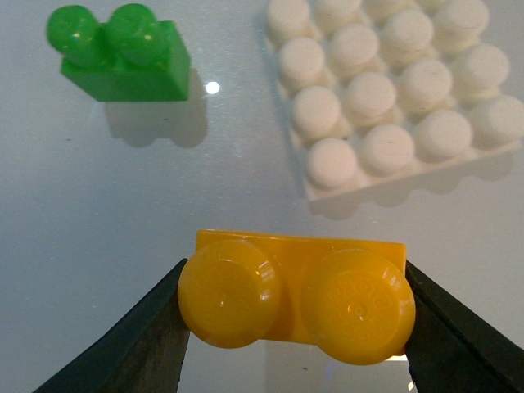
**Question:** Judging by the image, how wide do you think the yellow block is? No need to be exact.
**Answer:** Approx. 28 millimeters.

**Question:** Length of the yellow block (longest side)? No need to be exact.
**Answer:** Approx. 57 millimeters.

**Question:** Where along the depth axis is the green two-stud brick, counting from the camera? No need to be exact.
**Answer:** Approx. 164 millimeters.

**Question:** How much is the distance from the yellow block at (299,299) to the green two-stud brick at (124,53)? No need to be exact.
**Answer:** Approx. 150 millimeters.

